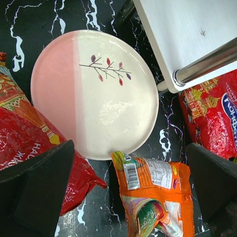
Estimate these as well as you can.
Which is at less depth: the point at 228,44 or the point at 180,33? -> point at 228,44
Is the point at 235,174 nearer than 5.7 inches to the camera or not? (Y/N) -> Y
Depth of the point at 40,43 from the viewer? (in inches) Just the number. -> 11
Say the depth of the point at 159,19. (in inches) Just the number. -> 12
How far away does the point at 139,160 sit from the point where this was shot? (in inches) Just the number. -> 11
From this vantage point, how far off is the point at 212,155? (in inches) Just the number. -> 4
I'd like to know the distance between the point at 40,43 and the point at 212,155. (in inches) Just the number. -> 11
